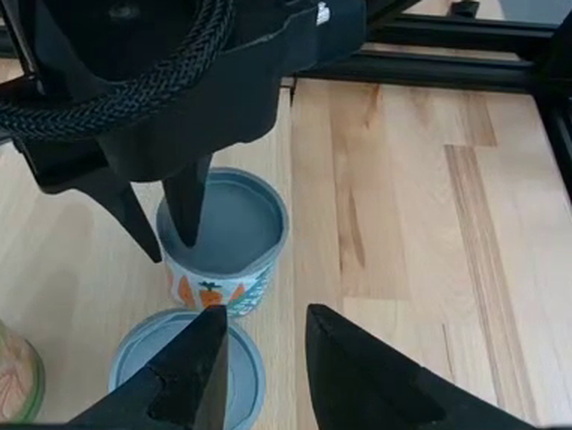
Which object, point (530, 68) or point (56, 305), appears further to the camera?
point (530, 68)

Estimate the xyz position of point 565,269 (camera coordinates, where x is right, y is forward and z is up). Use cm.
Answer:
(20.1, 38.1, -4.1)

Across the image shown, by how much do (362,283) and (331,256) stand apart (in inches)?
1.13

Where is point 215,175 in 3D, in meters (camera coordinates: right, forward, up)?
(-0.037, 0.254, 0.021)

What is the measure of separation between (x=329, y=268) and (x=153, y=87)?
0.862 feet

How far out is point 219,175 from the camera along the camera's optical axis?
25.5 centimetres

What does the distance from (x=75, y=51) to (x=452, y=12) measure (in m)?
0.476

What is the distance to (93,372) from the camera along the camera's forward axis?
0.243 metres

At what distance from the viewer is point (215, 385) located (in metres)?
0.074

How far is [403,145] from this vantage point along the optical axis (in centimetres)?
42.3

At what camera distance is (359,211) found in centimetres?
38.0

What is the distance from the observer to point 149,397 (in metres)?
0.061

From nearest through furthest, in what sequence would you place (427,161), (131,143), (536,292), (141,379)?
(141,379)
(131,143)
(536,292)
(427,161)

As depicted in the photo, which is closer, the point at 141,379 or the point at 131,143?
the point at 141,379

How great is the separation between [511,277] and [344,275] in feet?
0.398

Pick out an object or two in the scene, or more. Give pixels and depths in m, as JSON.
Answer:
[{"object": "grey-topped can", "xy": [240, 236], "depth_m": 0.243}]

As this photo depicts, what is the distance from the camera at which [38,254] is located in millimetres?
272

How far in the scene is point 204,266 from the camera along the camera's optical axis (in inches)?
9.10
